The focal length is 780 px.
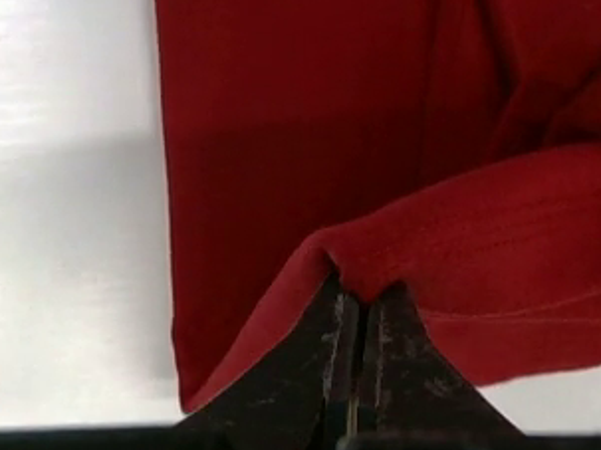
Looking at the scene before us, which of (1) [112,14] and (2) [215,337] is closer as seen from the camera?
(1) [112,14]

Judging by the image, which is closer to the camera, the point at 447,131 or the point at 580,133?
the point at 580,133

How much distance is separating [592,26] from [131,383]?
0.635 feet

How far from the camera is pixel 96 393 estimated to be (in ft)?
0.917

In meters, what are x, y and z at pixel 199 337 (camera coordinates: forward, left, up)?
(0.271, 0.033, -0.038)

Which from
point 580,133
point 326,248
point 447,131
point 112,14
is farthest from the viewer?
point 447,131

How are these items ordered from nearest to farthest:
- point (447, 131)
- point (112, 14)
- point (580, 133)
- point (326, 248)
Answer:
point (326, 248)
point (580, 133)
point (112, 14)
point (447, 131)

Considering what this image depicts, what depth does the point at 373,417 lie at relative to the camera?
3.19 inches

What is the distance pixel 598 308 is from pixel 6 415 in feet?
0.648

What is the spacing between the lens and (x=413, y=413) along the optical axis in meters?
0.081

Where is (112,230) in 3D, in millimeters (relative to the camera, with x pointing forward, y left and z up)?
(264, 61, -2)

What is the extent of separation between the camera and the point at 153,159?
261mm

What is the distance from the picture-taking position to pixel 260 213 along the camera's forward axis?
267mm

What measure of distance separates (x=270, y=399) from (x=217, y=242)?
18.1 centimetres

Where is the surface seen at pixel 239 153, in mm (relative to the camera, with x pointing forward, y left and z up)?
(261, 20, 24)

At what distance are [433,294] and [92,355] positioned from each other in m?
0.164

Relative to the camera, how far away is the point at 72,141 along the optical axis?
9.97 inches

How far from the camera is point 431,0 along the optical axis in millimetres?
261

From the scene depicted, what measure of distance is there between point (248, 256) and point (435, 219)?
12.7 centimetres

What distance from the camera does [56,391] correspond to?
0.906ft

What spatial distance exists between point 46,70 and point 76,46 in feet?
0.037

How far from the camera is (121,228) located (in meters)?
0.265
